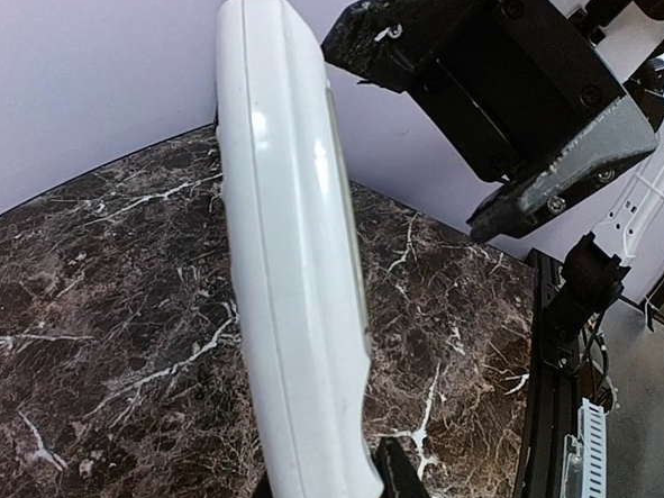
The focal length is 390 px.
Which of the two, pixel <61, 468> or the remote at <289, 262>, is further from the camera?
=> It would be pixel <61, 468>.
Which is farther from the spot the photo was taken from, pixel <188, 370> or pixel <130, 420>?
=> pixel <188, 370>
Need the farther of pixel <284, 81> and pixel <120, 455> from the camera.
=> Pixel <120, 455>, I'd say.
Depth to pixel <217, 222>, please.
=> 511 millimeters, roughly.
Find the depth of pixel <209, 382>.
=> The camera is 321 millimeters from pixel <209, 382>.
